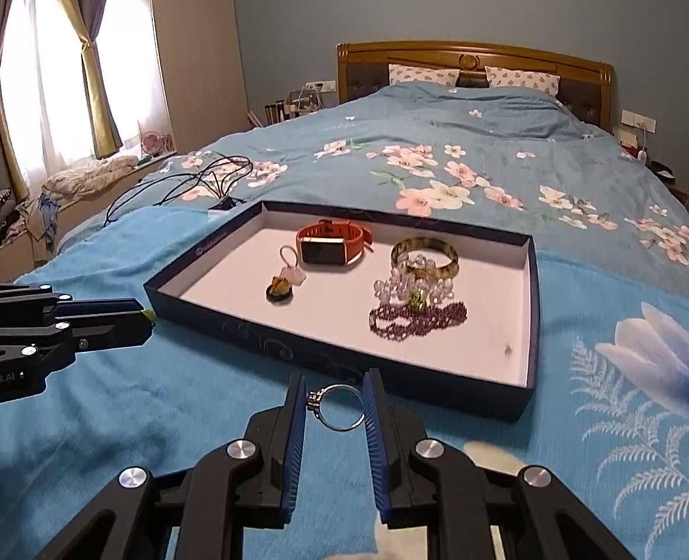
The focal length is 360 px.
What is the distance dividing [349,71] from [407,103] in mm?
766

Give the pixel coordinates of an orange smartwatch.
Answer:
(334, 244)

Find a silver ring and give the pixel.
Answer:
[339,408]

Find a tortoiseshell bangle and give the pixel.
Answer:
[426,251]

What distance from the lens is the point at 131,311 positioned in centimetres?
15.8

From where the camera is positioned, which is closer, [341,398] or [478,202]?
[341,398]

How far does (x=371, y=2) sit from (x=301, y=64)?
2.416 feet

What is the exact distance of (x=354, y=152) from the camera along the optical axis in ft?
2.54

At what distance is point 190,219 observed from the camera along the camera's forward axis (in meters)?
0.45

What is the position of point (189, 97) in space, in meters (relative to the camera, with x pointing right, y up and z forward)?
(-1.121, 1.359, 2.199)

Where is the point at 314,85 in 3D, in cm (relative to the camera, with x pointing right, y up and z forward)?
(-21.1, 144.7, 236.0)

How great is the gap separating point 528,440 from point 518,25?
2.32 metres

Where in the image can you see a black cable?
[192, 185]

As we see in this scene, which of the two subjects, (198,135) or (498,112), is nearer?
(498,112)

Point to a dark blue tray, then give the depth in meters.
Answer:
[447,388], 0.180 meters

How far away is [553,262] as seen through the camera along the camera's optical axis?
0.969 ft

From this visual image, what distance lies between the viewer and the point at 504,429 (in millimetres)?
172

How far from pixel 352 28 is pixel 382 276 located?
7.992 feet

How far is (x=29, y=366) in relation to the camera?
0.10 m

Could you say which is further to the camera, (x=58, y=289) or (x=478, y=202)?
(x=478, y=202)

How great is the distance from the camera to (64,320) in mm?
132

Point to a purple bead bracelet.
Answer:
(418,321)

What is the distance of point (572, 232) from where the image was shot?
520 mm
